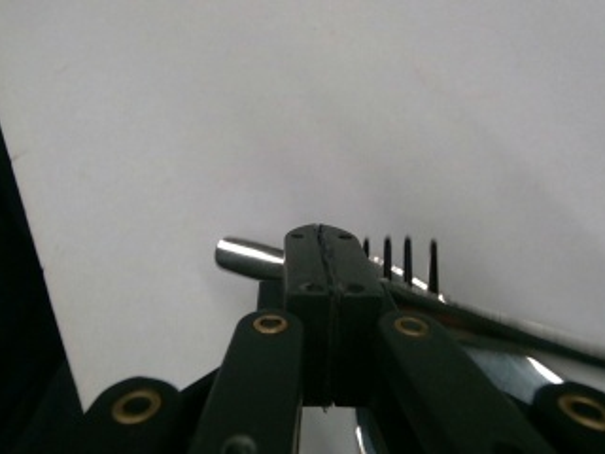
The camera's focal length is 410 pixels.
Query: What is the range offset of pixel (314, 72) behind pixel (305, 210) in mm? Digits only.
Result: 25
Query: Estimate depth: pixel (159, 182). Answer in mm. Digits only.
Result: 140
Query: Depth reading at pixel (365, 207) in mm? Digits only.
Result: 132
